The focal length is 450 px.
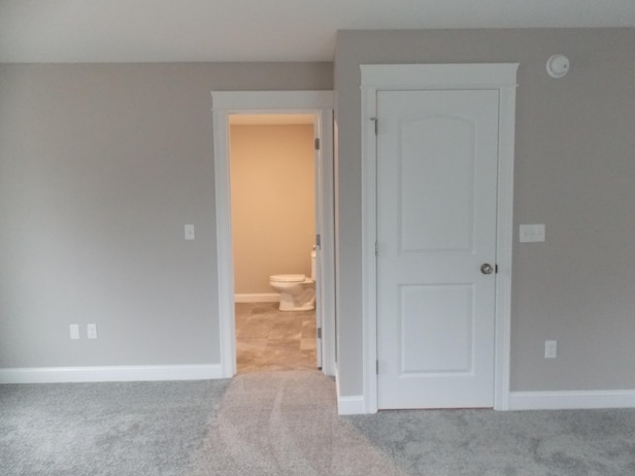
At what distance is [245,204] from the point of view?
582cm

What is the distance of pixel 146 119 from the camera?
10.6 feet

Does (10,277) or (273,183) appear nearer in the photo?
(10,277)

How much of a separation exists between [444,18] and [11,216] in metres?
3.16

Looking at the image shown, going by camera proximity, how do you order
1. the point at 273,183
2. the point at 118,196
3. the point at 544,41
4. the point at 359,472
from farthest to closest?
the point at 273,183 > the point at 118,196 > the point at 544,41 > the point at 359,472

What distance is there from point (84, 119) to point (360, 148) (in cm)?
201

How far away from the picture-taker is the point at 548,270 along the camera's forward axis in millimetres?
2789

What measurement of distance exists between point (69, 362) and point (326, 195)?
7.43 feet

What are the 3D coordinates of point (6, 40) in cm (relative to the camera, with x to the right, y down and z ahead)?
(-187, -119, 274)

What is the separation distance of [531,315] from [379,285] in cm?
98

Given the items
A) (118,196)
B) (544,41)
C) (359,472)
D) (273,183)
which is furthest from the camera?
(273,183)

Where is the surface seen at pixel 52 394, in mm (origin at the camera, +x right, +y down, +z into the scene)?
(-1843, 1084, 3153)

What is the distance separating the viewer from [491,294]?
276cm

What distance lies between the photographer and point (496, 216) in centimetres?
271

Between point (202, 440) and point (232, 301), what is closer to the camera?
point (202, 440)

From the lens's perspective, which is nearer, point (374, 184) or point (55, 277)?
point (374, 184)

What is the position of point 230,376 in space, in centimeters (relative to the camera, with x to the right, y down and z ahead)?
(-65, 104, 339)

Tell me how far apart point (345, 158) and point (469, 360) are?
1462 millimetres

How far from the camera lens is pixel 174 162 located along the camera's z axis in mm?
3252

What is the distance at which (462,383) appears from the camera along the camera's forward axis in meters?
2.81

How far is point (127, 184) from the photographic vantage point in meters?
3.26

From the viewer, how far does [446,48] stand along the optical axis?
2625 mm

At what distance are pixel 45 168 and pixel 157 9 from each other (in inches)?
62.7
